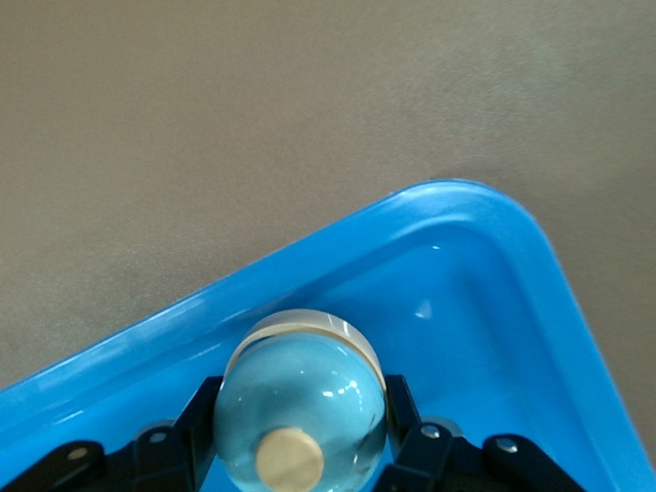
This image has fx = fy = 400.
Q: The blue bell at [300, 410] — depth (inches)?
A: approximately 4.5 in
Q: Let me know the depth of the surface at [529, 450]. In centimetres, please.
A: approximately 10.1 cm
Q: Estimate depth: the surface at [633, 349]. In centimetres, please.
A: approximately 16.3 cm
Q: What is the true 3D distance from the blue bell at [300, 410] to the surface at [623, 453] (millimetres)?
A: approximately 113 mm
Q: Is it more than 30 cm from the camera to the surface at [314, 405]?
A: no
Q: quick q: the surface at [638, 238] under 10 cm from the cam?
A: no
